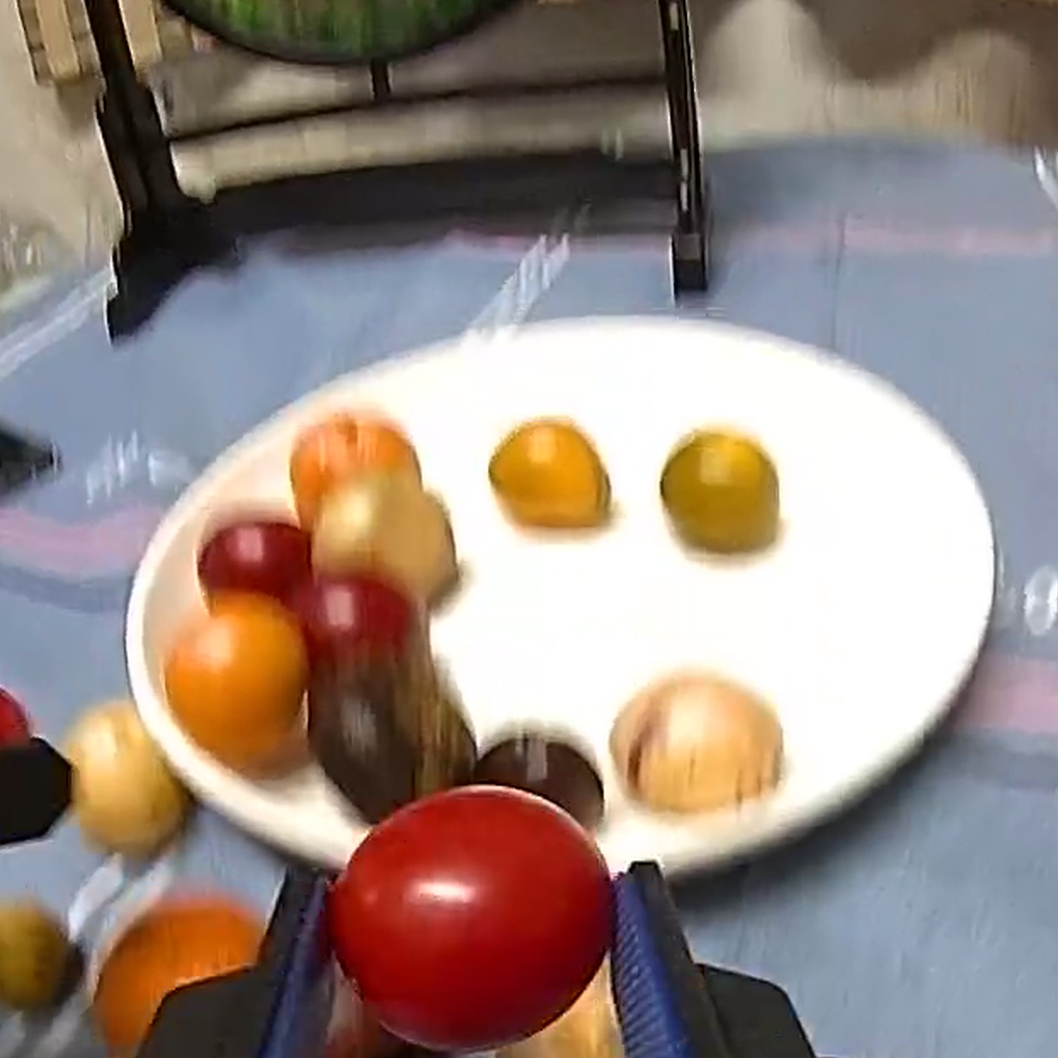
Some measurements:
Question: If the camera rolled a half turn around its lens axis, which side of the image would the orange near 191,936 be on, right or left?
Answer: right

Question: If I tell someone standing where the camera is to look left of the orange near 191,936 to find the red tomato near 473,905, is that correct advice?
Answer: no

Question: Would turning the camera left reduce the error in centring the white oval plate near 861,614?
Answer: no

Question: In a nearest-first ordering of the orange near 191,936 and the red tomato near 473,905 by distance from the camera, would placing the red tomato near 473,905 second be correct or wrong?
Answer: wrong

